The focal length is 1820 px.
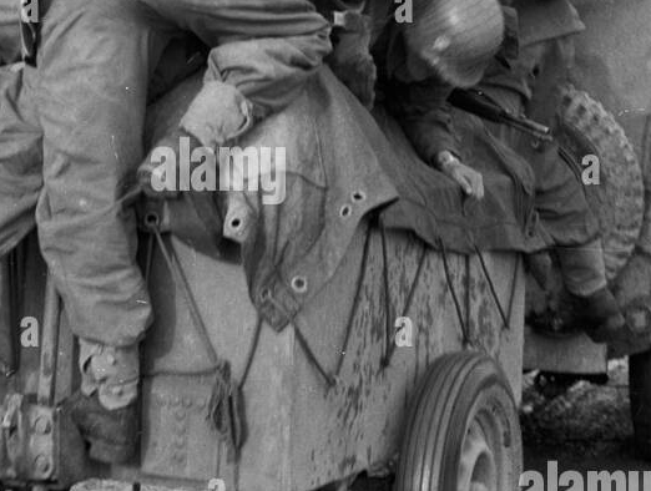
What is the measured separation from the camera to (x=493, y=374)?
214 inches

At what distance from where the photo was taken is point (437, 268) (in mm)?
5373

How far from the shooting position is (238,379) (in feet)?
15.1

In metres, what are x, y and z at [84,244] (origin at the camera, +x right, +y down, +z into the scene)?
(-0.60, 0.00, 4.51)

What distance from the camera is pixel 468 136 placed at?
596cm

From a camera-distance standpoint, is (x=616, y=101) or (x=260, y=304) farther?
(x=616, y=101)

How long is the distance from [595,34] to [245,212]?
10.8ft

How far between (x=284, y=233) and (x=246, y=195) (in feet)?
0.47

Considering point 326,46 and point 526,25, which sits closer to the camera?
point 326,46

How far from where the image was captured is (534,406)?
8808 millimetres

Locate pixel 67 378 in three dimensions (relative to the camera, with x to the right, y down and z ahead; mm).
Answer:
(-677, 350, 4765)

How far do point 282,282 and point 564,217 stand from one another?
7.50 ft

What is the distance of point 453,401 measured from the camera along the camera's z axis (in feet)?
17.0

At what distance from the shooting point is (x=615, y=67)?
7.33 metres

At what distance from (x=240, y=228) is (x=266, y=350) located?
35 cm

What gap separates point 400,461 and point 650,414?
2637 mm

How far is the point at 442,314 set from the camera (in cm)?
545

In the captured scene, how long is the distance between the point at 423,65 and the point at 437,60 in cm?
5

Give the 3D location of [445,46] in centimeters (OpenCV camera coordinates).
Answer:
(36, -60, 556)

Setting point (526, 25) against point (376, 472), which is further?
point (526, 25)

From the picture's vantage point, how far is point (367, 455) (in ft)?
16.3
